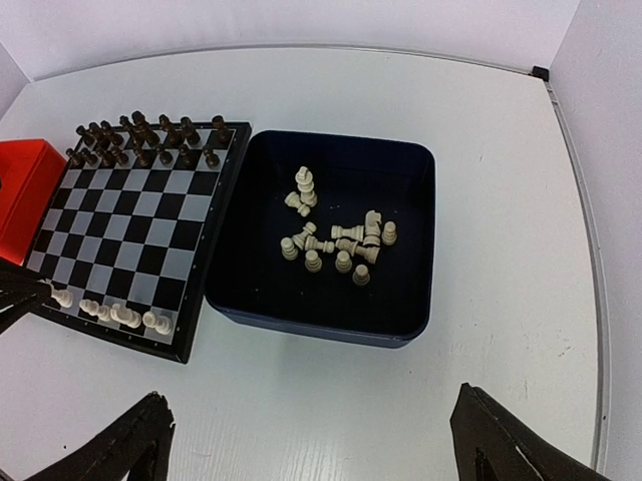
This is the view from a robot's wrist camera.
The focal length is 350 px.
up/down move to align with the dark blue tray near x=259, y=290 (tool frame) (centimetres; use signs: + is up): -10
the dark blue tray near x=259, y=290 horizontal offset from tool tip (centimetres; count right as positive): -5
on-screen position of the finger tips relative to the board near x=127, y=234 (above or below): below
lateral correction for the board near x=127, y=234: left
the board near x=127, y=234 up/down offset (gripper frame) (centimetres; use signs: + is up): -6
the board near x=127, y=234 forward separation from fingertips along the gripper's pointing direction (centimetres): 26
